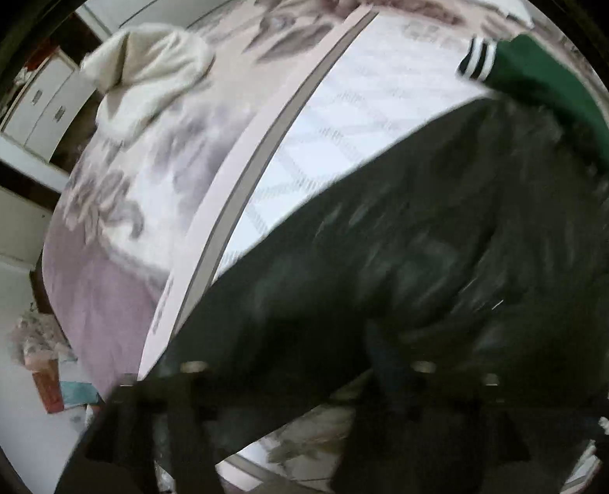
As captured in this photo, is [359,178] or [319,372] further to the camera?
[359,178]

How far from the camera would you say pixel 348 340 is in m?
0.170

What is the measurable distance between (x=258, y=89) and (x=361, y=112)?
153mm

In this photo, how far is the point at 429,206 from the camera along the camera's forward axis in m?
0.181

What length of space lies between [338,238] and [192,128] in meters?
0.268

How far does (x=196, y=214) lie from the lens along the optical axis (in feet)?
0.767

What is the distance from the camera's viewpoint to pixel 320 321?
17.9cm

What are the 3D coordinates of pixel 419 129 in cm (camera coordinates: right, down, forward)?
(11.9, -12.5, 20.9)

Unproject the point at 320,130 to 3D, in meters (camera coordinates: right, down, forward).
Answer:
(0.016, -0.123, 0.231)

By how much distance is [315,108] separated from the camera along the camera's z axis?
0.243 m

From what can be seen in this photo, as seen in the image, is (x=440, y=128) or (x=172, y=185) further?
(x=172, y=185)

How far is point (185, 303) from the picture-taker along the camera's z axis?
0.689 feet

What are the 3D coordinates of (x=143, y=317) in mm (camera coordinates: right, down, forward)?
(-185, 78, 221)

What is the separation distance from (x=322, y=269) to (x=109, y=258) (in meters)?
0.309

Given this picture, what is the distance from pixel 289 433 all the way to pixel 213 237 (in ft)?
0.645

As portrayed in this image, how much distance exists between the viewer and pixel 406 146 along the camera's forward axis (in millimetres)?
204

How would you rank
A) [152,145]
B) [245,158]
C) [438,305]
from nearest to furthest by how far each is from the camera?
[438,305]
[245,158]
[152,145]

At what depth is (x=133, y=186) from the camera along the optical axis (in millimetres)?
288

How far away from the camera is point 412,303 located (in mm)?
162

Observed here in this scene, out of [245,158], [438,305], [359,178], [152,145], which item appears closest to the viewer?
[438,305]

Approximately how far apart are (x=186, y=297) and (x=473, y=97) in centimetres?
42.3

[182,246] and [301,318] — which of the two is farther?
[182,246]

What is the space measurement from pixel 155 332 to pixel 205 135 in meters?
0.249
